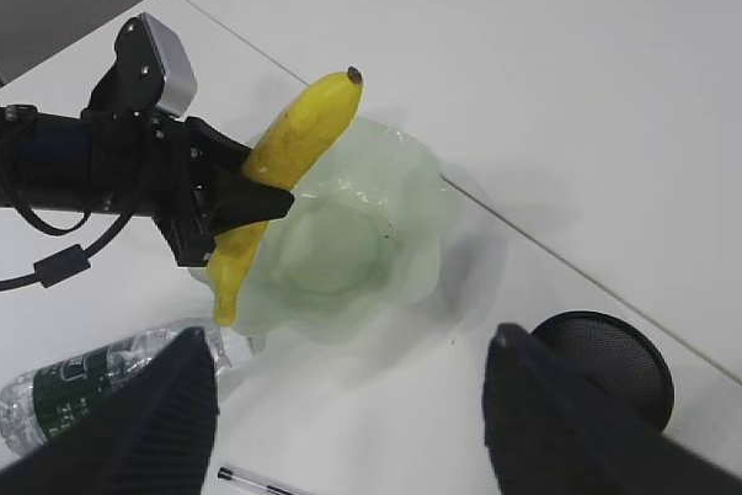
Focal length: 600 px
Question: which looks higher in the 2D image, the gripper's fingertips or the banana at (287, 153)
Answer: The banana at (287, 153) is higher in the 2D image.

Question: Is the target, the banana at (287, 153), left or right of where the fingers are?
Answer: For the banana at (287, 153), it's left.

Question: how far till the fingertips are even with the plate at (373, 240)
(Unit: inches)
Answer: 14.8 inches.

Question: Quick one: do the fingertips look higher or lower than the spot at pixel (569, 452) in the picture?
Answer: The fingertips are higher in the picture.

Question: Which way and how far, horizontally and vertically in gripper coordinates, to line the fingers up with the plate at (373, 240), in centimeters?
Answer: It's 3.2 centimeters right and 16.7 centimeters down in the gripper's frame.

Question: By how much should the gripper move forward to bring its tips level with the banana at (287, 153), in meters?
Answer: 0.243 meters from the fingertips.

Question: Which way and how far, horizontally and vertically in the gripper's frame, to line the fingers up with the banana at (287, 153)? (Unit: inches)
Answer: Go 1.2 inches left and 1.6 inches down.

